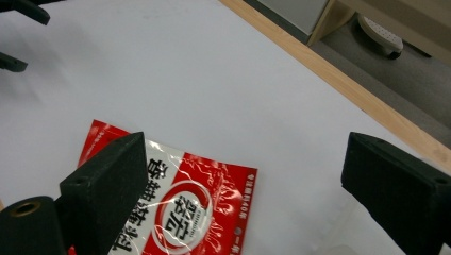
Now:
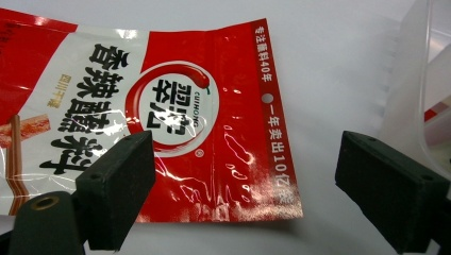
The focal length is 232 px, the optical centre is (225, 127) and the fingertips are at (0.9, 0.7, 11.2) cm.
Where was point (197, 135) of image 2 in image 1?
[190, 243]
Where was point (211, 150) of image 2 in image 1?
out of view
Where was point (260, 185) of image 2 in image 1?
out of view
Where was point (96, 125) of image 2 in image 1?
[137, 219]
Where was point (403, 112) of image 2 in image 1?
out of view
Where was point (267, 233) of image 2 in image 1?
out of view
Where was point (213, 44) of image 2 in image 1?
[220, 175]
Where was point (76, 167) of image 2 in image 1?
[122, 246]
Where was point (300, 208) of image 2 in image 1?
out of view
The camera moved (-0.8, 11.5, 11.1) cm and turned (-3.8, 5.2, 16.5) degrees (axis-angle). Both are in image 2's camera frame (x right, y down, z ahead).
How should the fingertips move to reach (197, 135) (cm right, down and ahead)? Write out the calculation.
Same point in image 1: (190, 243)
Lens distortion: small
With the camera's turn undone = (190, 243) rotated by (3.8, -5.2, -16.5) degrees = (202, 234)
Disparity in y = 234 - 135 = 99 px
Pixels from centre = 234 - 127 = 107 px
Depth = (focal length * move down - pixels from centre * move ahead) / disparity = (232 * 11.5 - 107 * 11.1) / 99 = (2668 - 1187.7) / 99 = 1480.3 / 99 = 15.0 cm
Right of the camera = (x - centre x) * depth / focal length = (197 - 225) * 15.0 / 232 = -1.8 cm
Down from the camera = (y - centre y) * depth / focal length = (135 - 127) * 15.0 / 232 = 0.5 cm
From the fingertips = (right, down, depth) - fingertips = (-1.8, 0.5, 15.0) - (0.9, 0.7, 11.2) = (-2.7, -0.2, 3.8) cm
Would closing now pinch that exact spot? no
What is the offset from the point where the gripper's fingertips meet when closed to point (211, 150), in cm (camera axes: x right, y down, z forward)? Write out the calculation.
Same point in image 1: out of view, so can't triangulate
Depth: about 14.3 cm
Right of the camera = (x - centre x) * depth / focal length = (211 - 225) * 14.3 / 232 = -0.9 cm
Down from the camera = (y - centre y) * depth / focal length = (150 - 127) * 14.3 / 232 = 1.4 cm
From the fingertips = (right, down, depth) - fingertips = (-0.9, 1.4, 14.3) - (0.9, 0.7, 11.2) = (-1.8, 0.7, 3.1) cm
Would closing now pinch that exact spot? no
